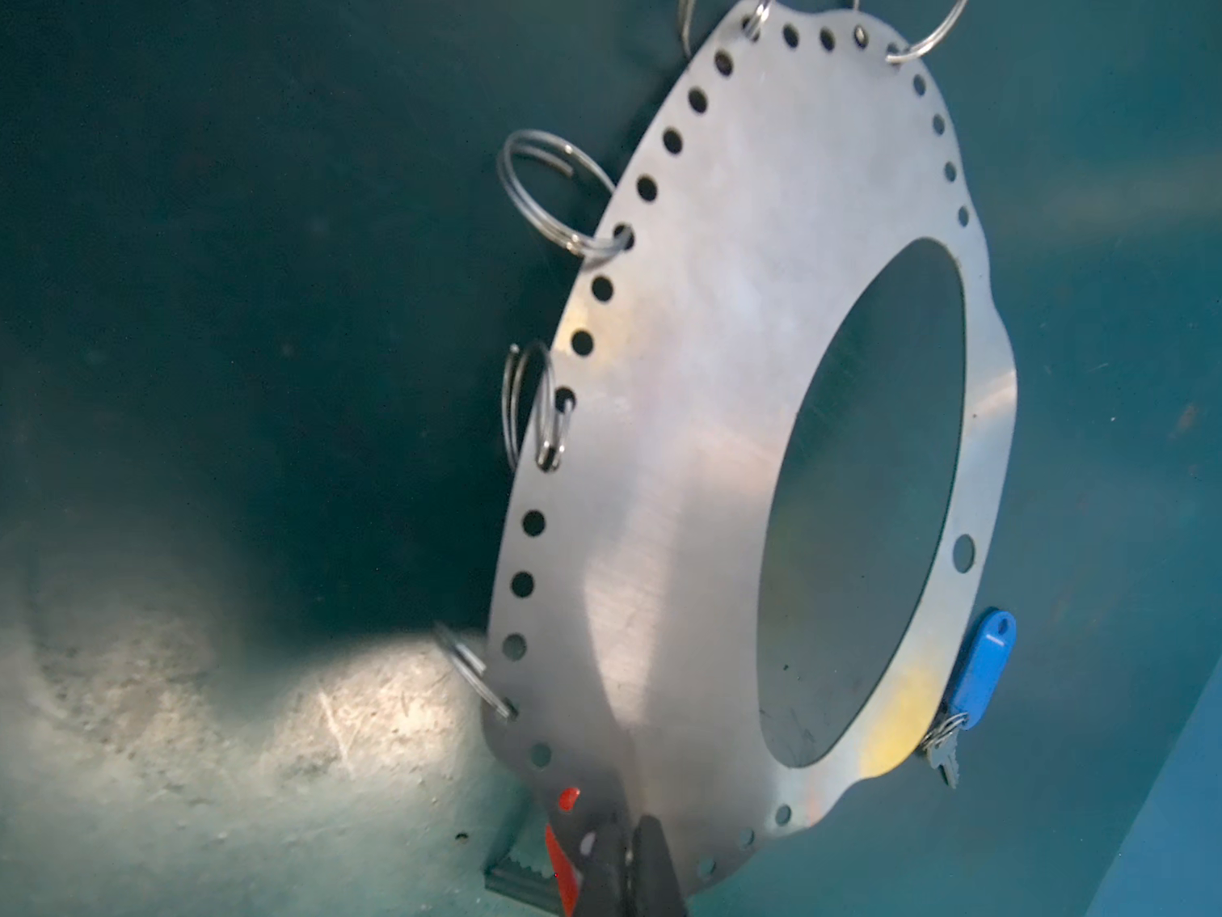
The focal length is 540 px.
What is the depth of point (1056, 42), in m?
0.14
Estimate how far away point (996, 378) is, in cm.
16.2
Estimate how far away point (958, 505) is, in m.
0.17
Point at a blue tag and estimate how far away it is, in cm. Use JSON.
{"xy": [994, 636], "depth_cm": 21.6}
